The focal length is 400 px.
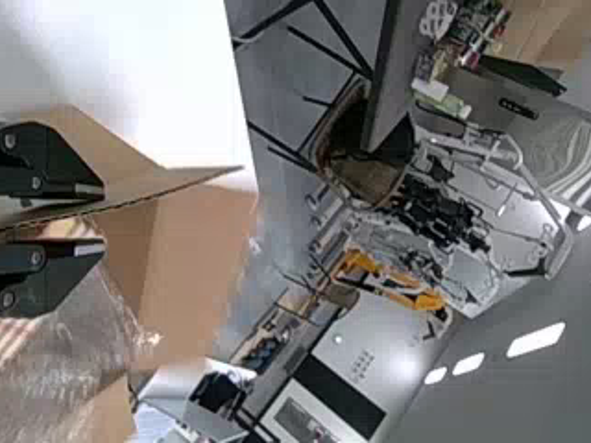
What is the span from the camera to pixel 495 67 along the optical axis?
3942 mm

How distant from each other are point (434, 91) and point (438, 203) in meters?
1.65

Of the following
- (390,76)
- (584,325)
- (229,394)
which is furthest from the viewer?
(584,325)

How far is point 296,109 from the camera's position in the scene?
2420mm

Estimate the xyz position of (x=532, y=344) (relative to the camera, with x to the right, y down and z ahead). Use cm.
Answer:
(292.0, 152.3, 515.6)

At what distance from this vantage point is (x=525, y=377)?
475.8 centimetres

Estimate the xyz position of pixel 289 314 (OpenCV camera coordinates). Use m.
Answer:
(-0.099, 1.240, 5.327)

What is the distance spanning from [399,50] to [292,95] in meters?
1.34

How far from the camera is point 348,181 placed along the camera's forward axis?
2132 mm

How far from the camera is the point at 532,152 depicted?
419.1cm

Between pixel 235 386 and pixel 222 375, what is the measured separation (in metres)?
0.07

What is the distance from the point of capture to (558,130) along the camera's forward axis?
3.96m

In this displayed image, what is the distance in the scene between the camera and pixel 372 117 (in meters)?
1.16

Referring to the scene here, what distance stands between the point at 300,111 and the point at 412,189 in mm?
1016

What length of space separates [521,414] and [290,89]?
415.5 cm

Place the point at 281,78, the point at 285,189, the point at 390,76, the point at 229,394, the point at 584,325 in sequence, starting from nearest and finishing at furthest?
the point at 390,76 < the point at 229,394 < the point at 281,78 < the point at 285,189 < the point at 584,325

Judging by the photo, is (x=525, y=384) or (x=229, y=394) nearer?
(x=229, y=394)

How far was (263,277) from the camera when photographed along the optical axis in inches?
147.90

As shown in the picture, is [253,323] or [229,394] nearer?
[229,394]

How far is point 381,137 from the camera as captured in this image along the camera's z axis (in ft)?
4.40

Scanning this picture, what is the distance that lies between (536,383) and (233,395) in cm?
416.5

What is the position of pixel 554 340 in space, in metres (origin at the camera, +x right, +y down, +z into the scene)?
(2.889, 1.336, 4.681)

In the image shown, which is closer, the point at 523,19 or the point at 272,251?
the point at 523,19
